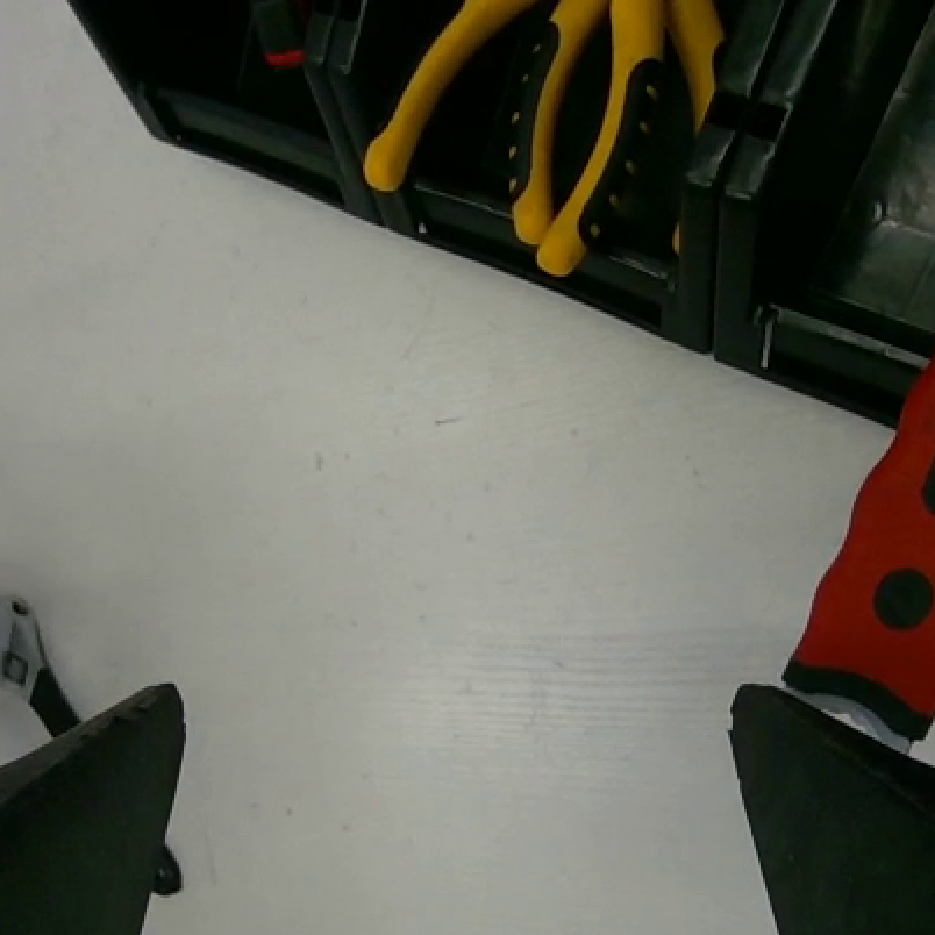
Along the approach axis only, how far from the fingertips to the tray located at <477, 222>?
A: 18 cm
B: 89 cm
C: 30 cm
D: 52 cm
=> A
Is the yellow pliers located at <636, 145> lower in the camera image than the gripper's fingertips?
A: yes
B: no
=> B
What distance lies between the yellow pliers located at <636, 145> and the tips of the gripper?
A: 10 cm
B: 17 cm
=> B
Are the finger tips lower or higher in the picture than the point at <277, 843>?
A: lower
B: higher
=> B
